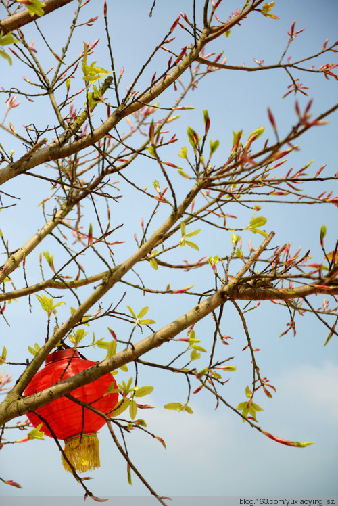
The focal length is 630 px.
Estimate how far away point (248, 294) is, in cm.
184.4
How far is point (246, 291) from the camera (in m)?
1.85
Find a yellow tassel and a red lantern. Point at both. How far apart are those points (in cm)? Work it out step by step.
Yellow tassel: at (82, 452), depth ≈ 193.9 cm
Red lantern: at (71, 411), depth ≈ 187.9 cm
Difference across the image ≈ 14.4 cm
Depth difference = 193.9 - 187.9 = 6.0 cm
Distance = √(difference across the image² + depth difference²) = √(14.4² + 6.0²) = 15.6 cm
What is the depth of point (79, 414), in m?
1.89
